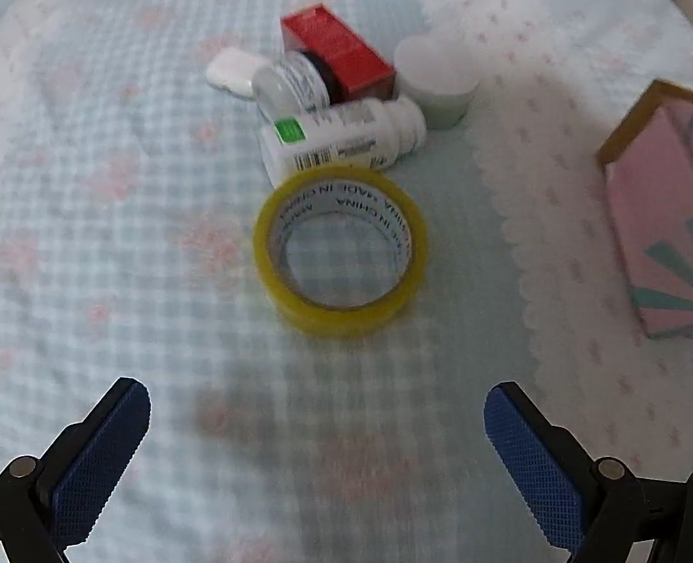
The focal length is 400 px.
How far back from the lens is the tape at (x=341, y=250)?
23.9 cm
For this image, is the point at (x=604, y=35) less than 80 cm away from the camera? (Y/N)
Y
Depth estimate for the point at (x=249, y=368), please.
21.4 cm
